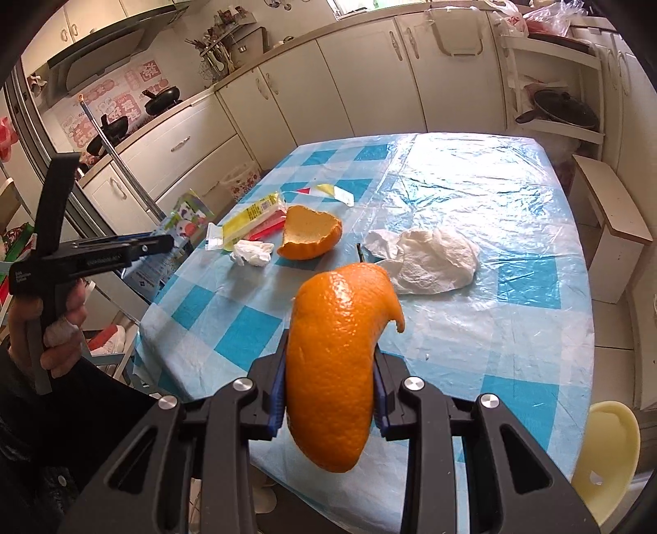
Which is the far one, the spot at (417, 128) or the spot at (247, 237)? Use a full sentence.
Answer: Given the spot at (417, 128) and the spot at (247, 237), the farther one from the lens is the spot at (417, 128).
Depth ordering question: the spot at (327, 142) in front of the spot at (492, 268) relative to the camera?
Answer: No
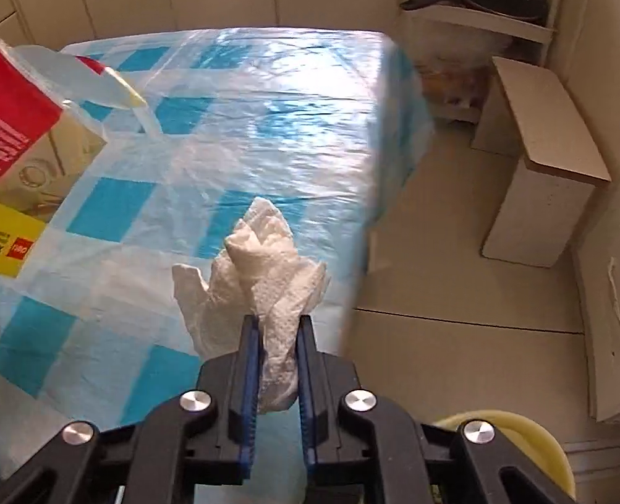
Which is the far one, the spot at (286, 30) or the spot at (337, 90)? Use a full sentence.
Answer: Given the spot at (286, 30) and the spot at (337, 90), the farther one from the lens is the spot at (286, 30).
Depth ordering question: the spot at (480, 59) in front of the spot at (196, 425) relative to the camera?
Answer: No
